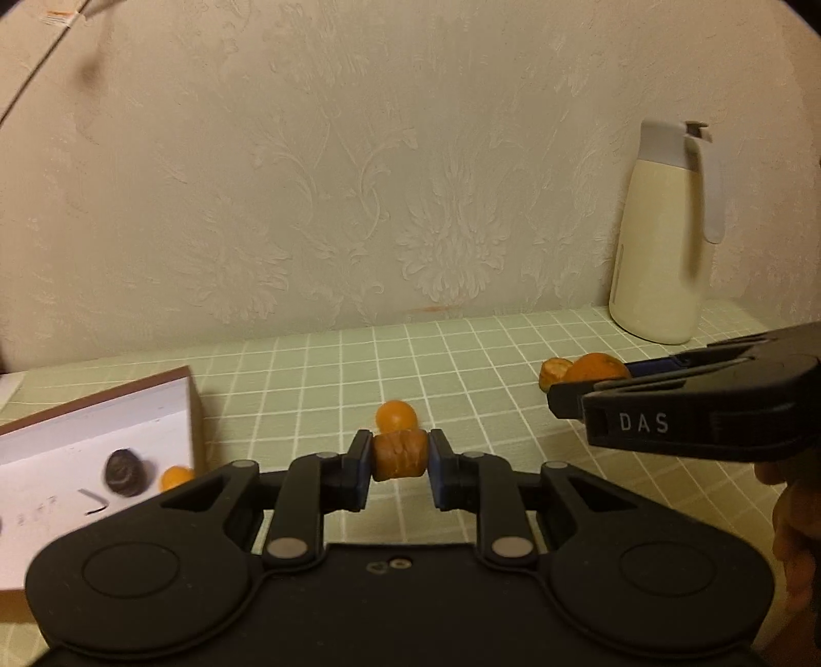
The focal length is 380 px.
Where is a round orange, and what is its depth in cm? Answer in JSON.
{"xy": [394, 415], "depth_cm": 28.2}
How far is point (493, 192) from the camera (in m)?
0.424
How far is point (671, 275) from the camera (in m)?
0.354
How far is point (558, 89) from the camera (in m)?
0.362
